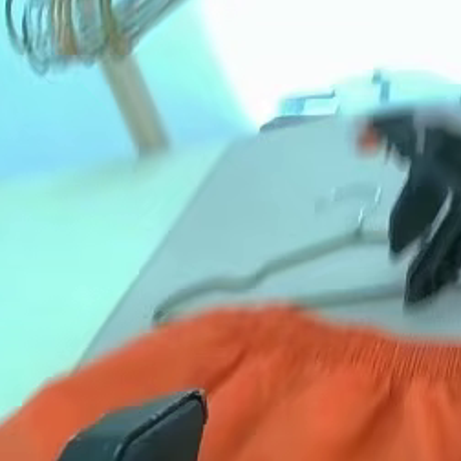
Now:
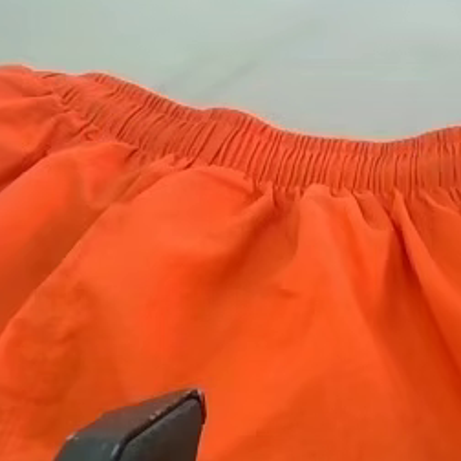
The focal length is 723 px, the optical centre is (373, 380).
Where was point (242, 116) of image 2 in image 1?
[368, 331]
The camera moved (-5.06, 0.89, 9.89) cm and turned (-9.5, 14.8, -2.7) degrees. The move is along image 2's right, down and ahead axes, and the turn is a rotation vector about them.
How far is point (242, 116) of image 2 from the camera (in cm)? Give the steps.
Match in image 1: (368, 331)
Lens distortion: small
With the camera's turn undone = (368, 331) rotated by (9.5, -14.8, 2.7) degrees = (179, 199)
Disparity in y = 199 - 116 = 83 px
Pixels from centre = 199 - 380 = -181 px
Depth = (focal length * move down - pixels from centre * move ahead) / disparity = (723 * 0.89 - (-181) * 9.89) / 83 = (643.47 - (-1790.09)) / 83 = 2433.56 / 83 = 29.3 cm
